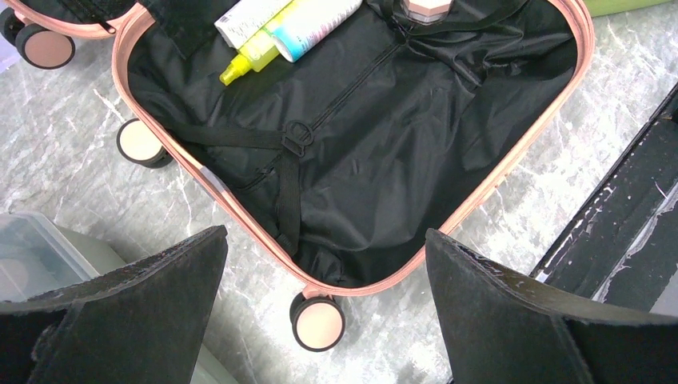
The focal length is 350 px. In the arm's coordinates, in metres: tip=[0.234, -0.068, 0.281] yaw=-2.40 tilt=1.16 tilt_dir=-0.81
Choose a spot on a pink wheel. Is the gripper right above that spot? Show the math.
Pink wheel: at (317, 314)
Where the gripper would land: (337, 265)
Gap right in the image ≈ -0.021 m
Gap up in the image ≈ -0.046 m
Image right, in the arm's axes = (cos(yaw), sin(yaw)) = (cos(-2.40), sin(-2.40)) = (-0.737, -0.675)
Image up, in the arm's axes = (-sin(yaw), cos(yaw)) = (0.675, -0.737)
Move = gap right × image right + gap up × image up = -0.021 × (-0.737, -0.675) + (-0.046) × (0.675, -0.737) = (-0.016, 0.048) m
New position = tip + move = (0.234, -0.068) + (-0.016, 0.048) = (0.218, -0.020) m
Distance to move = √((-0.016)² + 0.048²) = 0.051 m
Lined up (within 0.02 m)? 0.051 ≥ 0.02, so no
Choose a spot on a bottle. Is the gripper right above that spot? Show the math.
Bottle: at (257, 52)
Where the gripper would land: (337, 265)
Gap right in the image ≈ -0.108 m
Gap up in the image ≈ 0.273 m
Image right, in the arm's axes = (cos(yaw), sin(yaw)) = (cos(-2.40), sin(-2.40)) = (-0.737, -0.675)
Image up, in the arm's axes = (-sin(yaw), cos(yaw)) = (0.675, -0.737)
Move = gap right × image right + gap up × image up = -0.108 × (-0.737, -0.675) + 0.273 × (0.675, -0.737) = (0.264, -0.128) m
New position = tip + move = (0.234, -0.068) + (0.264, -0.128) = (0.498, -0.196) m
Distance to move = √(0.264² + (-0.128)²) = 0.293 m
Lined up (within 0.02 m)? 0.293 ≥ 0.02, so no
